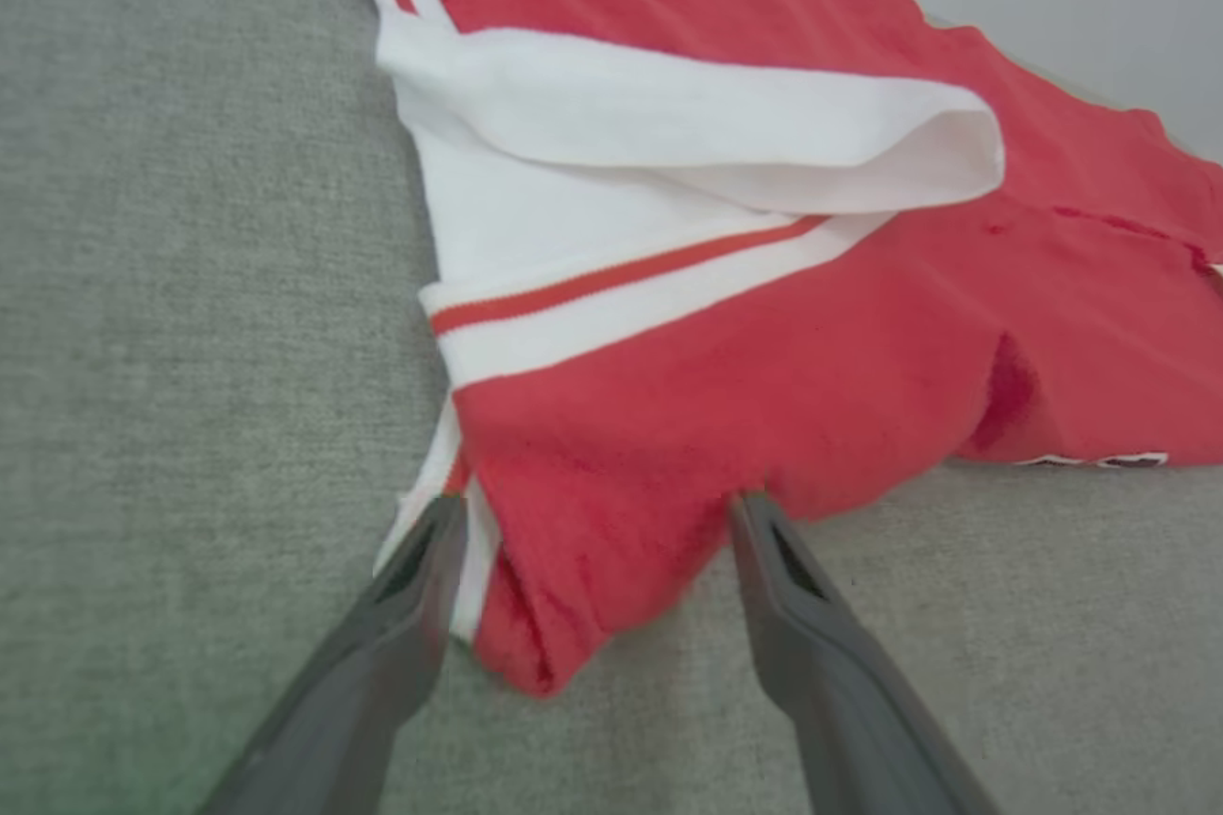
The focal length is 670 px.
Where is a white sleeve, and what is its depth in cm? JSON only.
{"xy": [786, 140], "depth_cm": 13.4}
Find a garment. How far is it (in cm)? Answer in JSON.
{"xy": [762, 300], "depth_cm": 13.8}
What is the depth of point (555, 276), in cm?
12.3
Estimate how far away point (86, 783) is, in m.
0.075
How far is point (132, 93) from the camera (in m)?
0.112
